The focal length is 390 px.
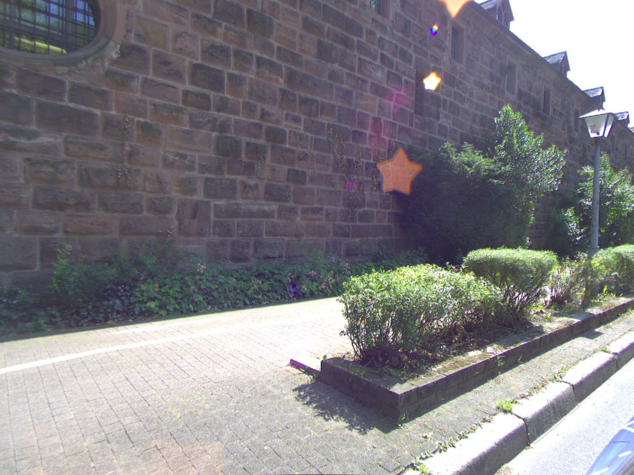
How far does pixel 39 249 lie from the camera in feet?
19.2

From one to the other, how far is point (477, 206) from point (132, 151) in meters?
9.07

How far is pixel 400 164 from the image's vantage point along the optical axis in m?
11.4

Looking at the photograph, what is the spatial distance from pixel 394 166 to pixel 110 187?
736 centimetres

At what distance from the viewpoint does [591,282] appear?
20.8 ft

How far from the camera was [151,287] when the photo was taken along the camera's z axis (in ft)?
19.2

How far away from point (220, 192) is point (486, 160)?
7416 mm

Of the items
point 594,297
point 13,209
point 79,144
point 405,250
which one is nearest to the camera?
point 13,209

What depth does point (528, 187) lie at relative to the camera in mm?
12593

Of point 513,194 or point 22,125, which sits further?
point 513,194

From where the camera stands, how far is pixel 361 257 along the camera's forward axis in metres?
10.4

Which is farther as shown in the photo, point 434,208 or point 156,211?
point 434,208

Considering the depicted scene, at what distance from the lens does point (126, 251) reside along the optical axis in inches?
243

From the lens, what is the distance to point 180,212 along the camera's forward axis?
7180 mm

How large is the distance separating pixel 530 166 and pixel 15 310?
12.5 meters

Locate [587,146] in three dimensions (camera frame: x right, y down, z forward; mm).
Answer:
(15489, -5039, 22407)

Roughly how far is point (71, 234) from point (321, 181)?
527 centimetres

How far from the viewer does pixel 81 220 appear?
6145 mm

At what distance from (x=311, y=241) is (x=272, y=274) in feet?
6.29

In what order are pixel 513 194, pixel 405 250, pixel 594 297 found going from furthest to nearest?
pixel 513 194 > pixel 405 250 > pixel 594 297

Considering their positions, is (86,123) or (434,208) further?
(434,208)

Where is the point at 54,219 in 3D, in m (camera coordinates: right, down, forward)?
(-3.95, -0.26, 5.93)

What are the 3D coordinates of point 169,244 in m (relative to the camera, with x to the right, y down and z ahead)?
(-2.65, 0.11, 7.08)
